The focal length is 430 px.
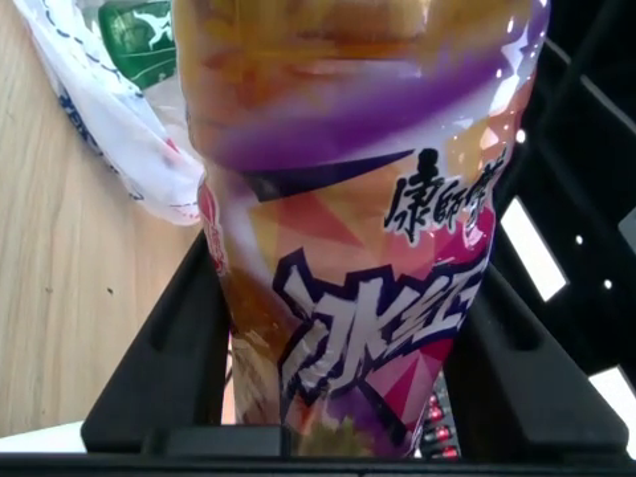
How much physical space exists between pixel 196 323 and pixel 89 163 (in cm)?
26.1

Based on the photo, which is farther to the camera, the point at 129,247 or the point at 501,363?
the point at 129,247

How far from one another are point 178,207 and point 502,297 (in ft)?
0.971

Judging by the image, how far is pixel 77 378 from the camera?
215mm

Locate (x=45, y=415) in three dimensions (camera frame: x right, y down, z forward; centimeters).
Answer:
(-12.0, 7.8, 18.3)

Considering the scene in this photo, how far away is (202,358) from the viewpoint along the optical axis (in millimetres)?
79

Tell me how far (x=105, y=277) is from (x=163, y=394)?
0.234 metres

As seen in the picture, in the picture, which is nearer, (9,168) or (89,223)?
(9,168)

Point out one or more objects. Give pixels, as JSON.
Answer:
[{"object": "tea bottle", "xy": [366, 227]}]

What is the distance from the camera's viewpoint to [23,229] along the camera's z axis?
20.4 cm

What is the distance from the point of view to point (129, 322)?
292 millimetres

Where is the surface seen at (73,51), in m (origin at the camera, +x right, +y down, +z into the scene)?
(-0.148, -0.114, 0.254)

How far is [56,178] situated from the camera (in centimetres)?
24.7

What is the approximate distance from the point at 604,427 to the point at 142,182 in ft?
1.016

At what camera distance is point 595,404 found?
73 mm

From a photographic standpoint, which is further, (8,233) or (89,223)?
(89,223)

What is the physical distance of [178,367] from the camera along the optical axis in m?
0.077

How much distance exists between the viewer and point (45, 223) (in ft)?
0.738
